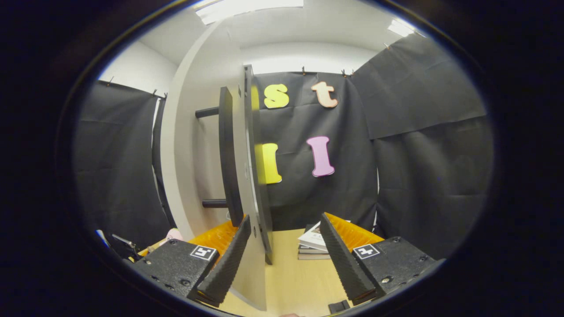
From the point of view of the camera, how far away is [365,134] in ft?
2.91

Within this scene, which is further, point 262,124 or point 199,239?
point 262,124

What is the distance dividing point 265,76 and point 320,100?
50.9 cm

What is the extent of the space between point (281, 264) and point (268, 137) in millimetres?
876

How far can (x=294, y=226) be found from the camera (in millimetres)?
921

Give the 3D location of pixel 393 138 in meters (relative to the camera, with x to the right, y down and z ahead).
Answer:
(0.698, -0.171, 0.680)

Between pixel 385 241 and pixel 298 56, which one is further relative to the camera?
pixel 298 56

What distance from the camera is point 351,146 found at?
899 mm

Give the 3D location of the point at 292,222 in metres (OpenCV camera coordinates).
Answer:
(0.066, 0.486, 0.920)

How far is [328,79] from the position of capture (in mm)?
961

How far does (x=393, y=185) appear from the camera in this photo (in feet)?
2.34

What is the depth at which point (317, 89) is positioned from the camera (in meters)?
0.95

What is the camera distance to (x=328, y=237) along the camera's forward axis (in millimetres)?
107

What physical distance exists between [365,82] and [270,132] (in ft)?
2.85

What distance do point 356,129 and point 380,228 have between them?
2.962ft

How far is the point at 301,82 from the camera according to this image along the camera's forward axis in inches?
38.56

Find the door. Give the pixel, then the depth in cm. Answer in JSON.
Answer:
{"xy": [254, 176], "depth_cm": 43.1}

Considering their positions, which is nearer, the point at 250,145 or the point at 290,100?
the point at 250,145
